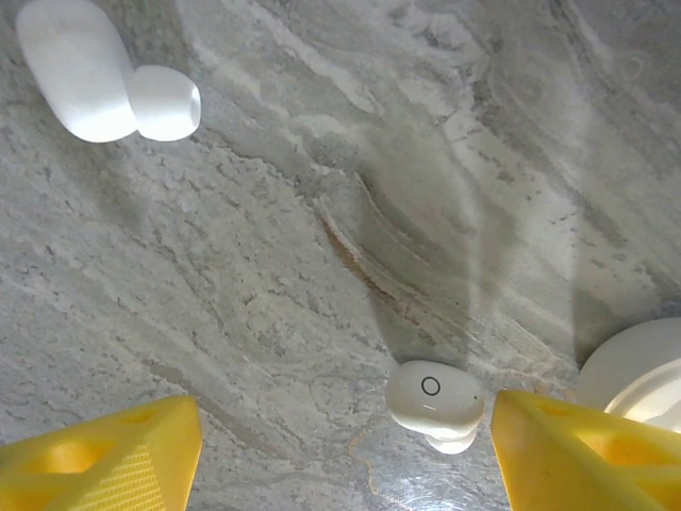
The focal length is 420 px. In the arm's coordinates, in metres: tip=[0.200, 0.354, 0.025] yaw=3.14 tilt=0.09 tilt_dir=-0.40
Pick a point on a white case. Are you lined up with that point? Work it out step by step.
White case: pixel (644, 367)
Where the gripper would land: (349, 384)
Gap right in the picture ~ 0.062 m
Gap up in the picture ~ 0.013 m
Picture right, in the arm's axes = (cos(yaw), sin(yaw)) = (cos(3.14), sin(3.14)) = (-1.000, 0.002)
Picture up, in the arm's axes = (-sin(yaw), cos(yaw)) = (-0.002, -1.000)
Move = gap right * picture right + gap up * picture up = 0.062 * (-1.000, 0.002) + 0.013 * (-0.002, -1.000) = (-0.062, -0.013) m
Target = tip + move = (0.200, 0.354) + (-0.062, -0.013) = (0.138, 0.341) m
Distance to move = sqrt((-0.062)**2 + (-0.013)**2) = 0.063 m
Lined up (within 0.02 m)? 0.063 >= 0.02, so no
